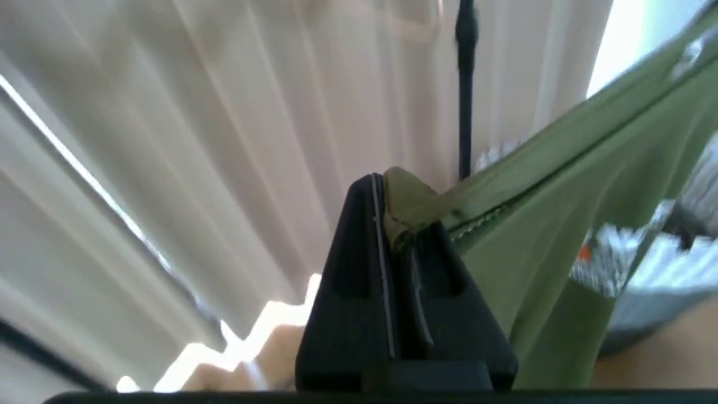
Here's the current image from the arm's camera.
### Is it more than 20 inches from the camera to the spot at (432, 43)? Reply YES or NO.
YES.

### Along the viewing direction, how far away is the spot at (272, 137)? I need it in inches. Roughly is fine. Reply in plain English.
Roughly 32 inches.

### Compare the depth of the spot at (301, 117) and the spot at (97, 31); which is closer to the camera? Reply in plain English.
Pretty sure it's the spot at (97, 31).

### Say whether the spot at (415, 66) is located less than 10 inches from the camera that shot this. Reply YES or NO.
NO.

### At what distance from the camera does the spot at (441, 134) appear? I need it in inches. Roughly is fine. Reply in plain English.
Looks like 39 inches.

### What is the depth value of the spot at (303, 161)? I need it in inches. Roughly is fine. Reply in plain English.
It's about 34 inches away.

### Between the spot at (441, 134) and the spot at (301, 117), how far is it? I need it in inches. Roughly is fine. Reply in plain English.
Close to 16 inches.

